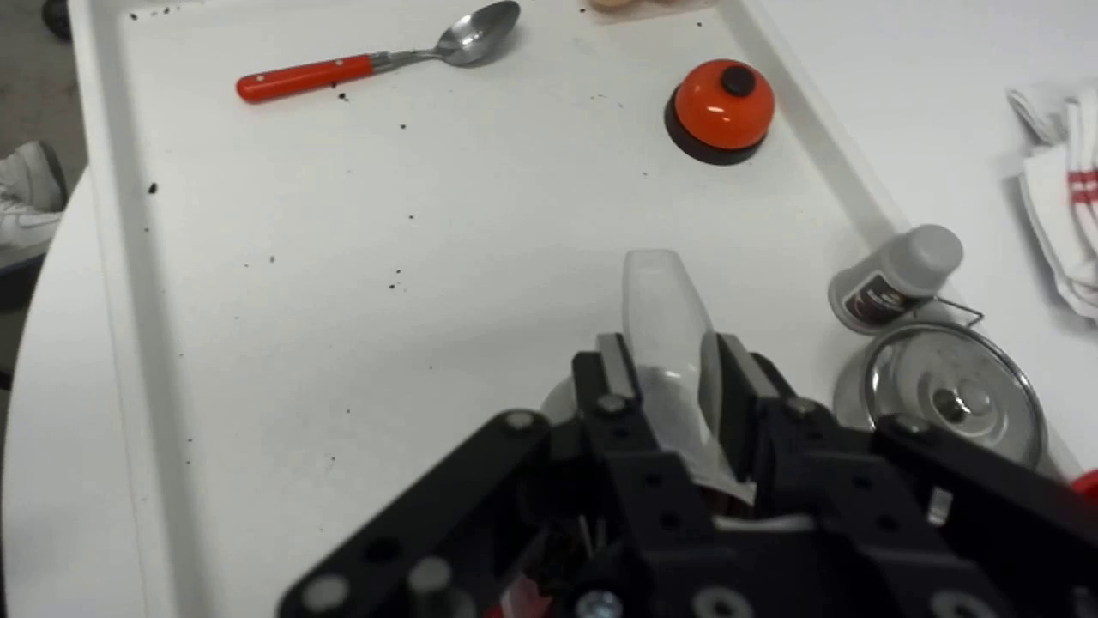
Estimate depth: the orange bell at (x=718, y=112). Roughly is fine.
16 inches
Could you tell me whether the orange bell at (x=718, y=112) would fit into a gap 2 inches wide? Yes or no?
no
